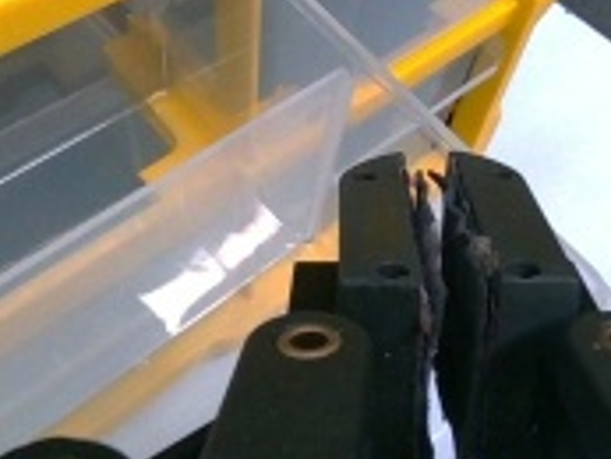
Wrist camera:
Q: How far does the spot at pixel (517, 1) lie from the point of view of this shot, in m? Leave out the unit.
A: 0.275
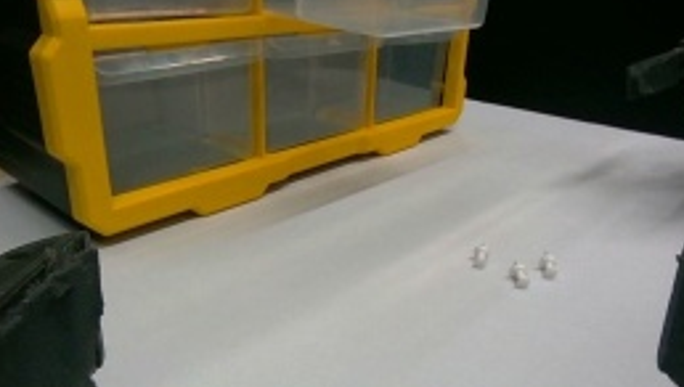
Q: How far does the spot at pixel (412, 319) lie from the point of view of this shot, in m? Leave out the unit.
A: 0.276
